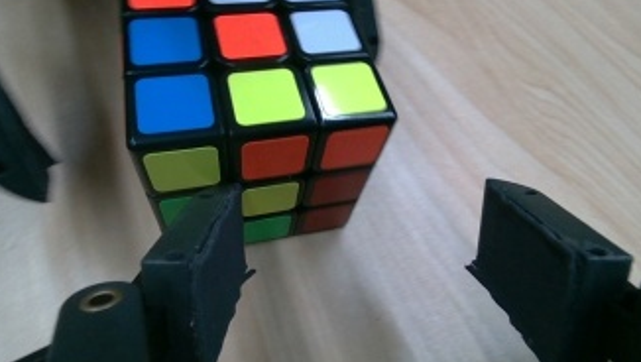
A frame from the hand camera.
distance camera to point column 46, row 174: 104 millimetres
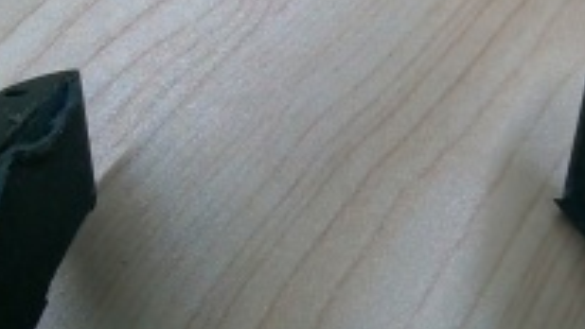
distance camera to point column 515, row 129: 105 millimetres
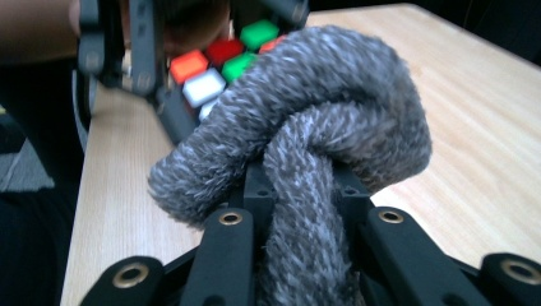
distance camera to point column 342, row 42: 78 millimetres
